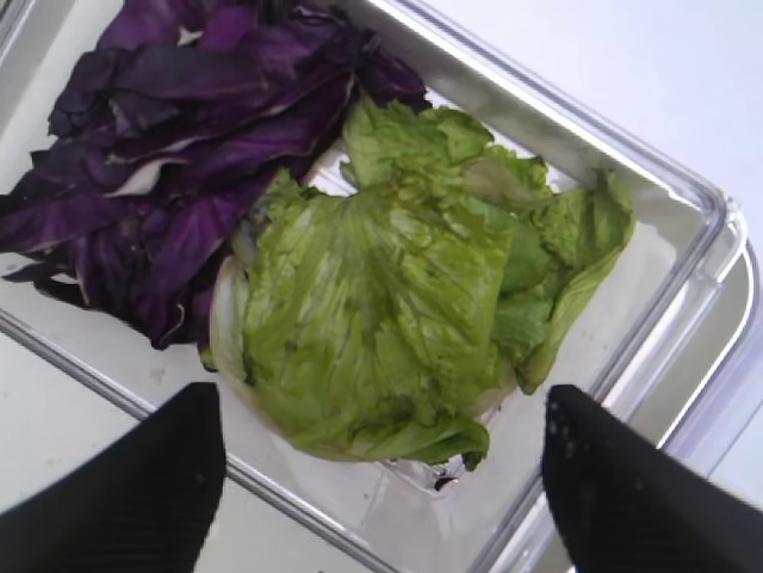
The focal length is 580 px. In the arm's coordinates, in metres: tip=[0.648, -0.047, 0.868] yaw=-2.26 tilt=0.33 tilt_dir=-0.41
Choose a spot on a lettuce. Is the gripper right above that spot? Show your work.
Lettuce: at (394, 310)
Where the gripper would land: (400, 362)
Error right in the picture ≈ -0.002 m
Error up in the picture ≈ 0.017 m
Picture right, in the arm's axes = (cos(yaw), sin(yaw)) = (cos(-2.26), sin(-2.26)) = (-0.636, -0.772)
Picture up, in the arm's axes = (-sin(yaw), cos(yaw)) = (0.772, -0.636)
Move = error right · picture right + error up · picture up = -0.002 · (-0.636, -0.772) + 0.017 · (0.772, -0.636) = (0.014, -0.009) m
New position = tip + move = (0.648, -0.047) + (0.014, -0.009) = (0.662, -0.056) m
Distance to move = √(0.014² + (-0.009)²) = 0.017 m
Lined up (within 0.02 m)? 0.017 < 0.02, so yes
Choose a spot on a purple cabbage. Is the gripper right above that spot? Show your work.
Purple cabbage: at (180, 142)
Where the gripper would land: (400, 362)
Error right in the picture ≈ -0.067 m
Error up in the picture ≈ 0.067 m
Picture right, in the arm's axes = (cos(yaw), sin(yaw)) = (cos(-2.26), sin(-2.26)) = (-0.636, -0.772)
Picture up, in the arm's axes = (-sin(yaw), cos(yaw)) = (0.772, -0.636)
Move = error right · picture right + error up · picture up = -0.067 · (-0.636, -0.772) + 0.067 · (0.772, -0.636) = (0.094, 0.009) m
New position = tip + move = (0.648, -0.047) + (0.094, 0.009) = (0.742, -0.038) m
Distance to move = √(0.094² + 0.009²) = 0.094 m
Lined up (within 0.02 m)? 0.094 ≥ 0.02, so no
